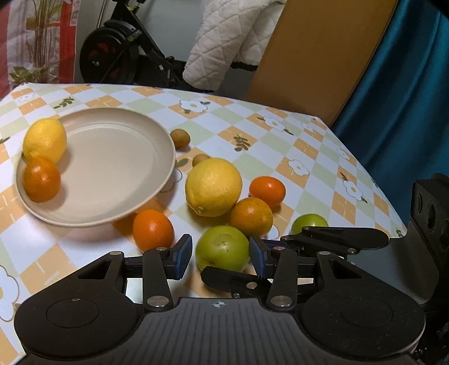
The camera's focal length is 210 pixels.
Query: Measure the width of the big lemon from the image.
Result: 2.2 inches
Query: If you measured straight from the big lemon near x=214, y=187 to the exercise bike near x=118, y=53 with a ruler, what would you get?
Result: 44.0 inches
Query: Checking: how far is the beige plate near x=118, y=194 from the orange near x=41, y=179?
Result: 3.3 inches
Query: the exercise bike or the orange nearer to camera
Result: the orange
